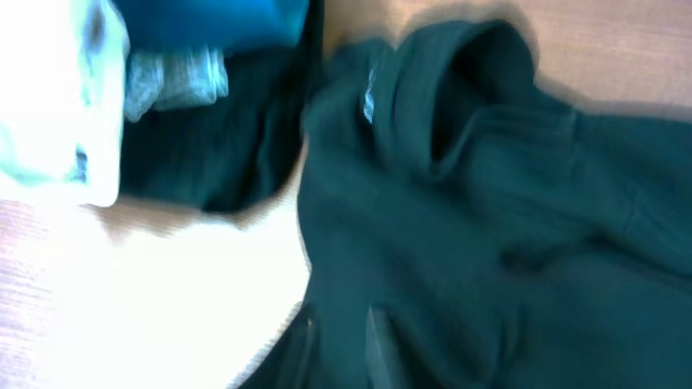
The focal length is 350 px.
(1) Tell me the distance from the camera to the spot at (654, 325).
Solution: roughly 18.3cm
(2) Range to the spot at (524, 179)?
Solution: roughly 20.4cm
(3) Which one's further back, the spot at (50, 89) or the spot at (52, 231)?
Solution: the spot at (52, 231)
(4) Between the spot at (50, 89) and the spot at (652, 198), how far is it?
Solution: roughly 29.3cm
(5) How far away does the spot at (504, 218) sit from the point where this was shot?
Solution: roughly 20.1cm
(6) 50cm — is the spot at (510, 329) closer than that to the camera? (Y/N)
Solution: Y
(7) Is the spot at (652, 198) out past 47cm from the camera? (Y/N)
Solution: N
